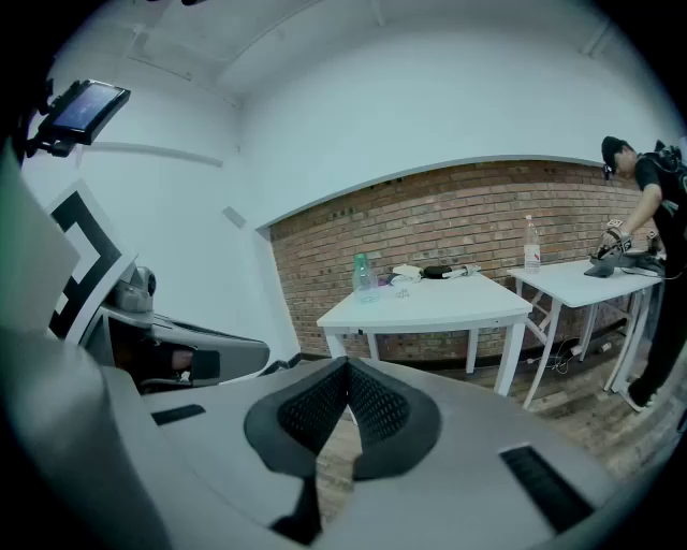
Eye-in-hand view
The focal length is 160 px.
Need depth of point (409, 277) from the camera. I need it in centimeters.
~93.4 cm
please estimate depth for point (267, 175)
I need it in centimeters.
~117.9 cm
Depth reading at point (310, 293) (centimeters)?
~141.2 cm
